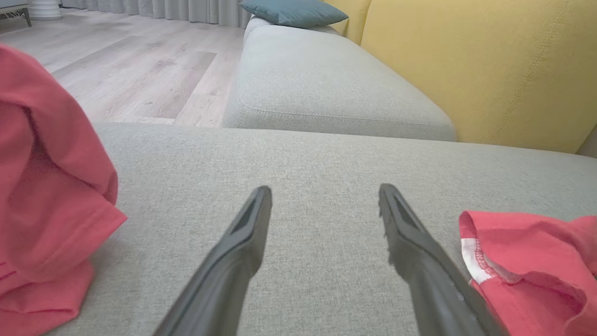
shallower of pixel 167,297 and pixel 251,205: pixel 251,205
shallower of pixel 55,30 and pixel 109,260: pixel 109,260
shallower of pixel 338,76 and pixel 103,71: pixel 338,76
pixel 298,38 depth value: 113 centimeters
real distance pixel 167,297 to pixel 298,38: 113 centimeters
Euclidean pixel 251,205–pixel 338,76: 68 centimeters
